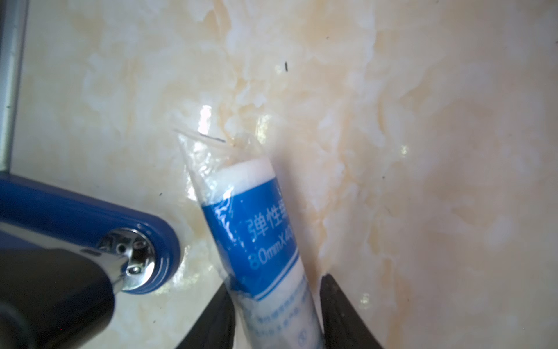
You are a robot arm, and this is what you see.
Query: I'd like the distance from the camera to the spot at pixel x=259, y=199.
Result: roughly 6.9 cm
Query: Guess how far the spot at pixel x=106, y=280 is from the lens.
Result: roughly 6.5 cm
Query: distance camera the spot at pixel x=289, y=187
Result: roughly 9.9 cm
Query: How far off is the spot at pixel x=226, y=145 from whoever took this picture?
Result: roughly 9.7 cm
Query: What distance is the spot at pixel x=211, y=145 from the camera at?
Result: roughly 9.7 cm
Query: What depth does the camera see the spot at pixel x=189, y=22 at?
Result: roughly 9.4 cm
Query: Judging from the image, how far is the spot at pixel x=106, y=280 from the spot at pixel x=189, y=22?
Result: roughly 10.7 cm
